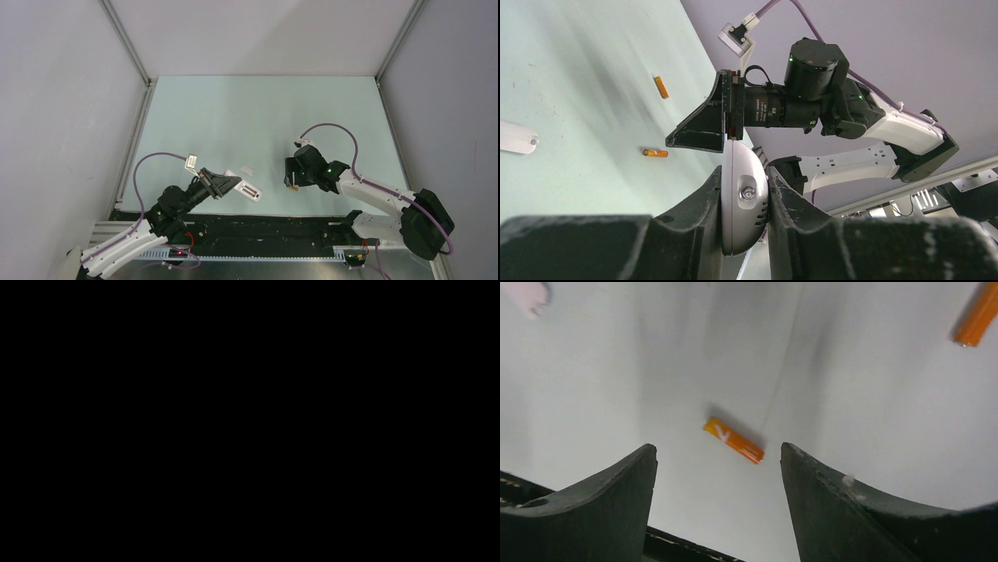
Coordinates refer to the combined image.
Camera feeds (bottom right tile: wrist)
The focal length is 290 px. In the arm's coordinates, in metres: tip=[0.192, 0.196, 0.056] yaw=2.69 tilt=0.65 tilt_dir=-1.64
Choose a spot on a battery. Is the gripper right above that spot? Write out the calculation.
Battery: at (734, 440)
Going straight down, the gripper lands at: (737, 422)
Offset right in the image ≈ -0.001 m
Offset up in the image ≈ -0.010 m
Image right, in the arm's axes = (cos(yaw), sin(yaw)) = (cos(2.69), sin(2.69)) = (-0.900, 0.436)
Image up, in the arm's axes = (-sin(yaw), cos(yaw)) = (-0.436, -0.900)
Move = offset right · image right + offset up · image up = -0.001 · (-0.900, 0.436) + (-0.010) · (-0.436, -0.900) = (0.005, 0.009) m
Goal = tip + move = (0.192, 0.196) + (0.005, 0.009) = (0.197, 0.205) m
Length of the move = √(0.005² + 0.009²) = 0.010 m
Lined up (within 0.02 m)? 0.010 < 0.02, so yes
